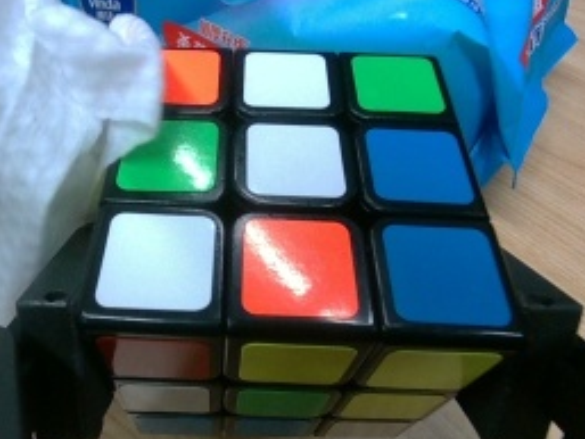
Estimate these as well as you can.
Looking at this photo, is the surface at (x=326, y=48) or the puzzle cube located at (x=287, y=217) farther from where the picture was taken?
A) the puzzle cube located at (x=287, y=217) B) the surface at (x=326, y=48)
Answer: B
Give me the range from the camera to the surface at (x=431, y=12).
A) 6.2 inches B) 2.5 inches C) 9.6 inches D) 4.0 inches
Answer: A
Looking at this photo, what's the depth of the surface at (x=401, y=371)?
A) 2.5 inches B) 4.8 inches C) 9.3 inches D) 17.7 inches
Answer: A
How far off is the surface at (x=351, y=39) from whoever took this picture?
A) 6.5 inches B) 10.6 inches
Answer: A
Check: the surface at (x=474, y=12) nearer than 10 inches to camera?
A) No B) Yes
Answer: B
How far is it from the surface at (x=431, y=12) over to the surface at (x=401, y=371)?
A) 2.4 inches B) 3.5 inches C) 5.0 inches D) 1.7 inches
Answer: C
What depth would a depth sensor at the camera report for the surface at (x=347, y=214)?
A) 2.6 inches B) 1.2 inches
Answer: A
